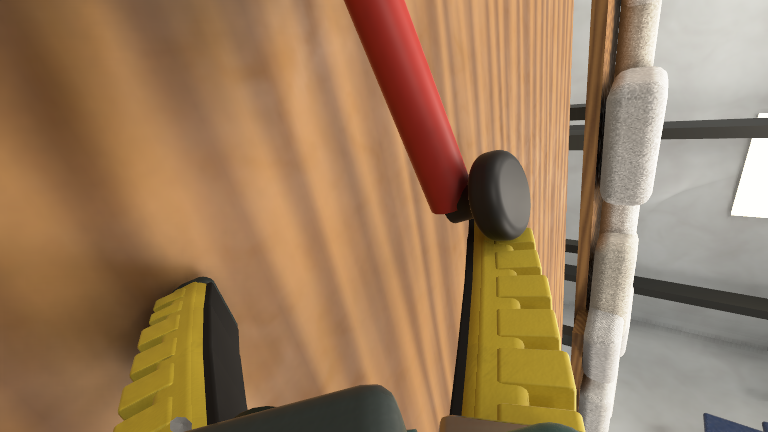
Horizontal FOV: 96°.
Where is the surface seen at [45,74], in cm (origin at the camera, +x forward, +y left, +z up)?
(9.7, 9.5, 4.0)

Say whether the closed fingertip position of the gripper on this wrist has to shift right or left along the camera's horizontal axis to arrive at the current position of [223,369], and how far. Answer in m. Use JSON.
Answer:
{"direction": "left", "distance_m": 0.032}

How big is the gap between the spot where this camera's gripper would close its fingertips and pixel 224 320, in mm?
49

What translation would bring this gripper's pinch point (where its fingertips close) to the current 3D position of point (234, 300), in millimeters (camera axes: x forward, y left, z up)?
(12, 52, -15)

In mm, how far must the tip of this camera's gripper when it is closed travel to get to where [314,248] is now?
53

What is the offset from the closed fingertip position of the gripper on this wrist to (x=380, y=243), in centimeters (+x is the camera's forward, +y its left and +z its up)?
(9.6, -1.2, 0.3)

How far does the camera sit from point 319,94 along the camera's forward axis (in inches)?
7.02

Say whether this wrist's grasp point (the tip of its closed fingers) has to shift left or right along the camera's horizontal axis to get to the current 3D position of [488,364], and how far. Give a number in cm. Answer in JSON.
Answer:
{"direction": "right", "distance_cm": 3.5}

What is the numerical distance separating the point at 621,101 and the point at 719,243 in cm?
338.3

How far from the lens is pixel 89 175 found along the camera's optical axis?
0.352 feet

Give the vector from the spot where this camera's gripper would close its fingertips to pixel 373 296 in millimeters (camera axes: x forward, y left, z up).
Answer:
(96, -7, -33)

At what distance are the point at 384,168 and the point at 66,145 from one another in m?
0.160

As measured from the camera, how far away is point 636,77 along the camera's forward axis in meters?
1.525

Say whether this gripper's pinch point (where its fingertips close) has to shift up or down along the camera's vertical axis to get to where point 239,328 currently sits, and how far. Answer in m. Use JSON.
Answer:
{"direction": "down", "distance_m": 0.029}

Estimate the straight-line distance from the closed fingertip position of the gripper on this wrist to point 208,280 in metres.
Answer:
0.054

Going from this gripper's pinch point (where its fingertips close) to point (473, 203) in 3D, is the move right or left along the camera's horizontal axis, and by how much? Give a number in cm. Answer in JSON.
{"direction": "right", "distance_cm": 4.0}

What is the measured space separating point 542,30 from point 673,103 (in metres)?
3.844

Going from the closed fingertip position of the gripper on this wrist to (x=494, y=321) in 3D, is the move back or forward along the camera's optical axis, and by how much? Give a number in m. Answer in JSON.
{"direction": "back", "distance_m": 0.061}

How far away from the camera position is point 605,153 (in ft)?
5.463

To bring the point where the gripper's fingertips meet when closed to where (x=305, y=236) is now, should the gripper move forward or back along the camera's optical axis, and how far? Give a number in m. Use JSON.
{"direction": "forward", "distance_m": 0.041}
